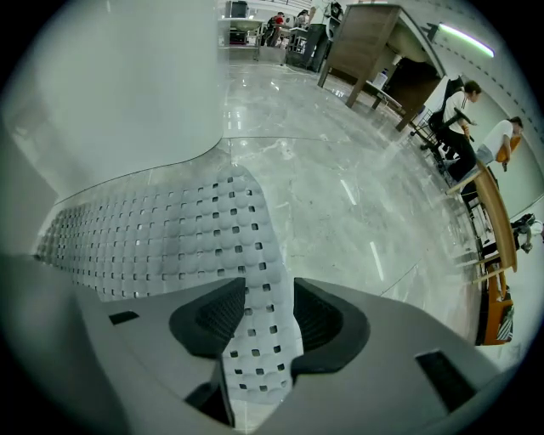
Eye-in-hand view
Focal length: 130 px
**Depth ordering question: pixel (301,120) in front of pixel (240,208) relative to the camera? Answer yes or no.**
no

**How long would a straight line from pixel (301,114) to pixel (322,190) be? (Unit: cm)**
35.5 cm

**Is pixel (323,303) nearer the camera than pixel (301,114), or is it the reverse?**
pixel (323,303)

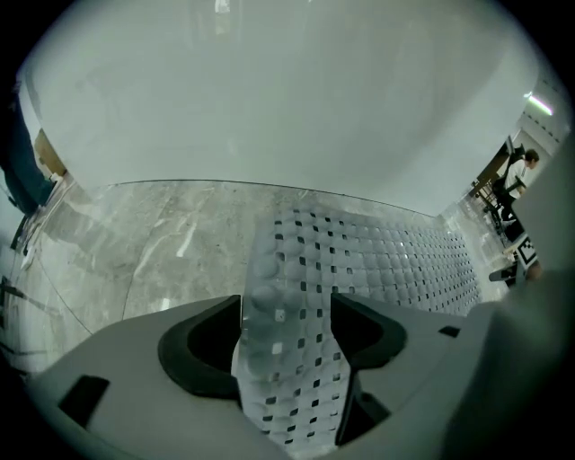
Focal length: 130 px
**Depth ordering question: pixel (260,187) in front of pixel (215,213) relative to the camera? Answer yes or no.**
no

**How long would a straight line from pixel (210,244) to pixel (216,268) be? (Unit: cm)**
3.7 cm

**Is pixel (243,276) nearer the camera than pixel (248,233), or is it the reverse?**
pixel (243,276)

